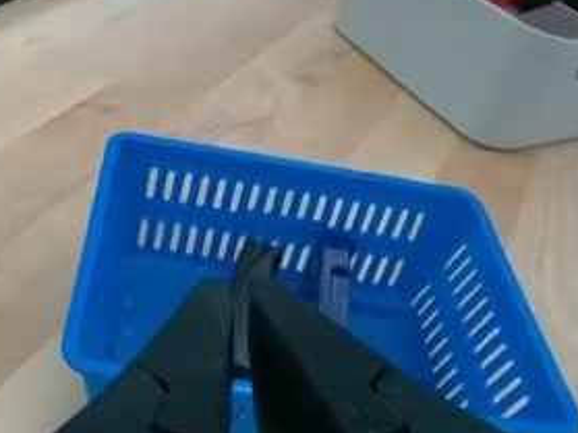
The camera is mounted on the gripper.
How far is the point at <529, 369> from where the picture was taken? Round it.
~24 centimeters.
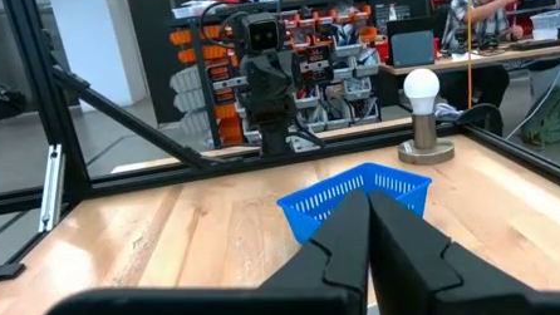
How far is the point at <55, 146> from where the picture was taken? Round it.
~73 centimeters.
